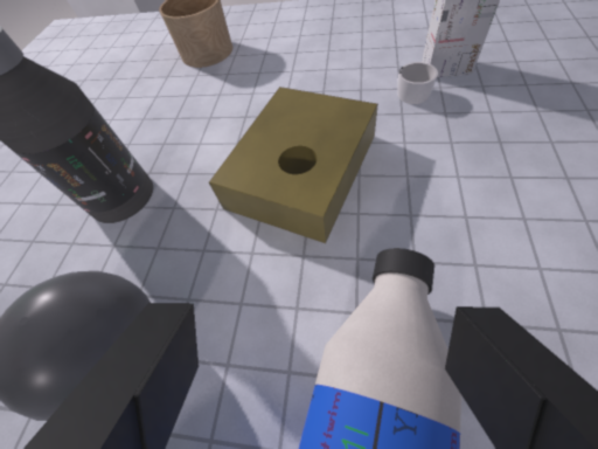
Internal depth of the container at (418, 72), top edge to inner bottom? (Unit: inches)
0.7
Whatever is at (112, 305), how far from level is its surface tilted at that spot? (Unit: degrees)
53
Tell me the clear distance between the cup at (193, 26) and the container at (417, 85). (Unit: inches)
7.8
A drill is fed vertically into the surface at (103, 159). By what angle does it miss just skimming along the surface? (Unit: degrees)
0
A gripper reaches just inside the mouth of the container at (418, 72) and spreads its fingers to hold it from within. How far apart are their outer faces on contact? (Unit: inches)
1.1
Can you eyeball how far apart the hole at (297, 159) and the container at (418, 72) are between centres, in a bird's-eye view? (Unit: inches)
5.7
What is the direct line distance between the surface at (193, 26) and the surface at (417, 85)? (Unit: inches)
9.1
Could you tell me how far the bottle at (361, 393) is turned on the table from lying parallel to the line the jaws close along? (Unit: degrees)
73
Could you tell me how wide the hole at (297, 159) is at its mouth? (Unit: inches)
1.1
